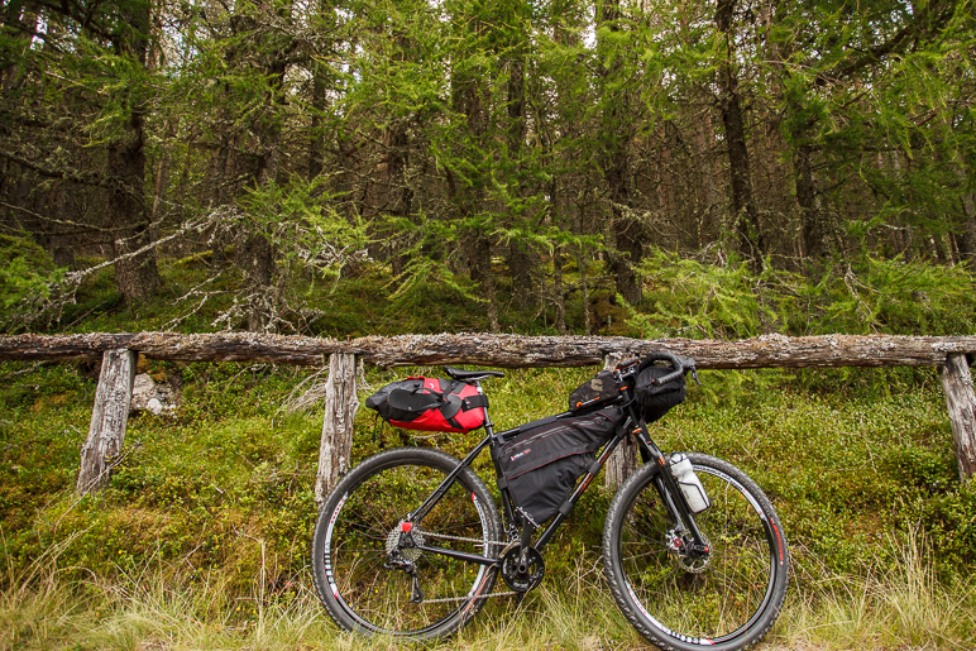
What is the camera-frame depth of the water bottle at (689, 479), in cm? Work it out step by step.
Edge pixels: (674, 453), (702, 510)
Actual size parallel to the image plane ≈ 36.0 cm
Size in the image = √((702 − 674)² + (510 − 453)²) = 64 px
Focal length ≈ 510 px
Distance = focal length × actual size ÷ size in the image = 510 × 36.0 ÷ 64 = 286.9 cm
